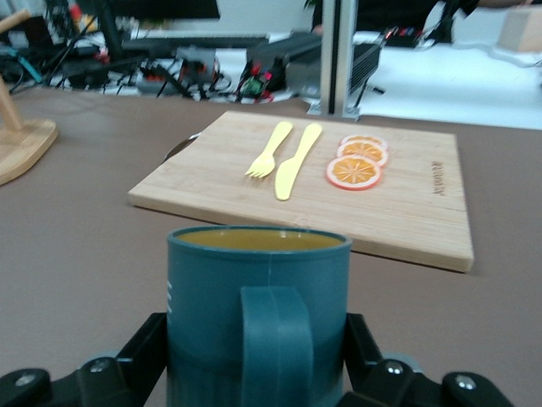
Is the distance from the camera to the spot at pixel (270, 132) smaller than the distance from the camera to the spot at pixel (532, 362)? Yes or no? No.
Depth ordering question: the cup @ (258, 315) in front of the spot at pixel (541, 358) relative to the camera? Yes or no? Yes.
